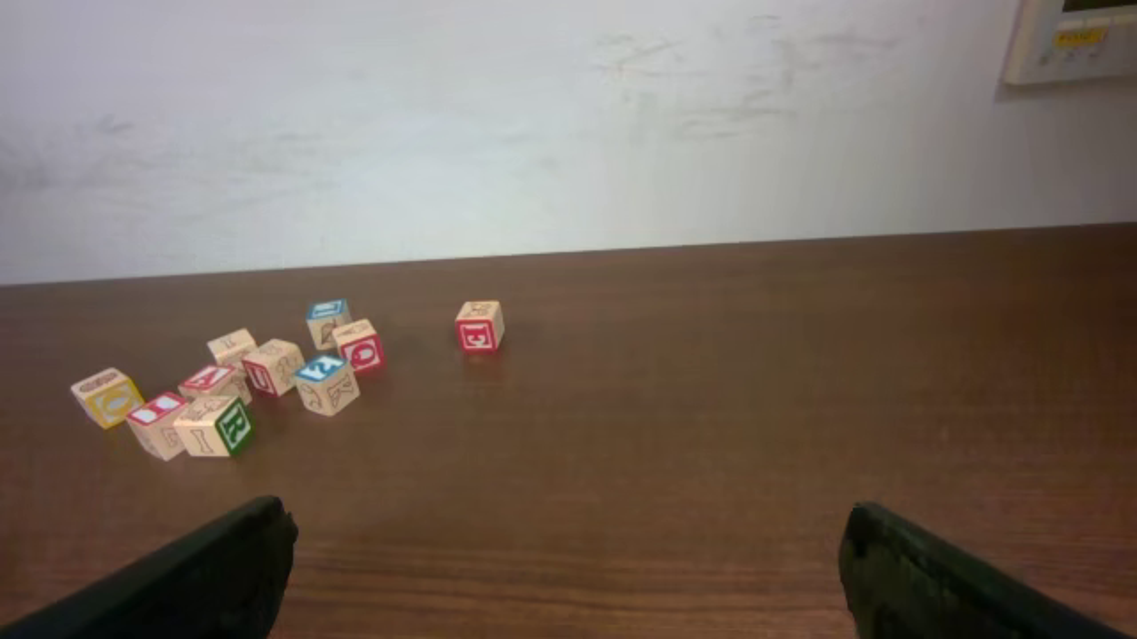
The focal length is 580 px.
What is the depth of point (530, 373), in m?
0.433
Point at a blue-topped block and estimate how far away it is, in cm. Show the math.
Position in the image: (327, 384)
Endpoints: (303, 400), (352, 368)
Apparent size = sqrt((352 - 303)^2 + (400 - 368)^2) = 59 px
Actual size ≈ 4.1 cm
Distance = focal length * actual size / apparent size = 580 * 4.1 / 59 = 40.3 cm
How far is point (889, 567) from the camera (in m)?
0.081
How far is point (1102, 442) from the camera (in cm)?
32.0
